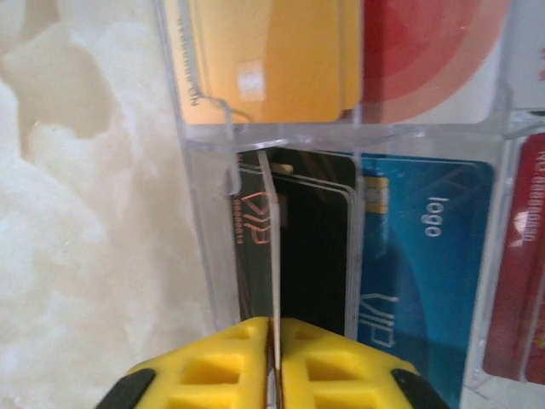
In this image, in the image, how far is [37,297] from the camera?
4.15 inches

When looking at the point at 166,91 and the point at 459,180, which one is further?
the point at 166,91

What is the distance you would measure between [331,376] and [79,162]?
92mm

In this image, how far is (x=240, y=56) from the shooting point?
8.8 centimetres

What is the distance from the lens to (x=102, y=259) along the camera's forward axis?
0.367 feet

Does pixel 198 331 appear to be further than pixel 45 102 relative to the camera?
Yes

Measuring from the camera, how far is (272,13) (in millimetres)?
80

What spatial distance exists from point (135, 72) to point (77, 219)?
0.049m

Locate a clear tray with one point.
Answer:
(205, 214)

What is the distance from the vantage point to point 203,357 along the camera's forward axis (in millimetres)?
70

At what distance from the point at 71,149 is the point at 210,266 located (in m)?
0.062

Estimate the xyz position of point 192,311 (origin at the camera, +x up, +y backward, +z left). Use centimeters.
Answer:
(-4.2, -13.5, 3.2)

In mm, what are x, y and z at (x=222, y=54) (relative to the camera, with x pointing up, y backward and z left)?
(42, -90, 14)

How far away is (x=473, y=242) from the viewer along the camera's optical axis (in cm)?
8.5

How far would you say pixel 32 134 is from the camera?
9.4 cm

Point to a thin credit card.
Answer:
(272,247)

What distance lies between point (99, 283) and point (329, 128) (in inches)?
3.60

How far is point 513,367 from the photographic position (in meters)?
0.109

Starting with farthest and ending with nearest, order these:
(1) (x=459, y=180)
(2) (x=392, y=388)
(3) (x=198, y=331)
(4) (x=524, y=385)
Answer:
(3) (x=198, y=331) > (4) (x=524, y=385) > (1) (x=459, y=180) > (2) (x=392, y=388)
